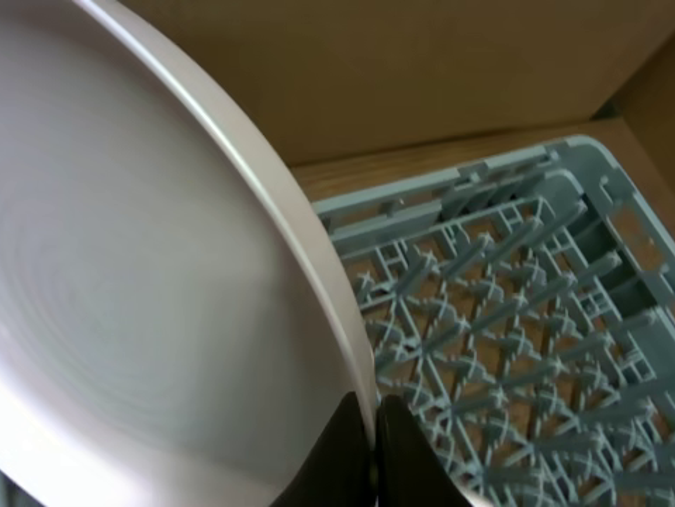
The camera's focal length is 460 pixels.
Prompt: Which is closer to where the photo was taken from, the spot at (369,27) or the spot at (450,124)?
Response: The spot at (369,27).

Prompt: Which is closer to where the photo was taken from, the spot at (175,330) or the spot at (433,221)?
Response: The spot at (175,330).

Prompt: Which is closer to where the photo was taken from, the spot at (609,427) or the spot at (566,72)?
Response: The spot at (609,427).

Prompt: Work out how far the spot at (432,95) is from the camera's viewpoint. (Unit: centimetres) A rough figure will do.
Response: 42 cm.

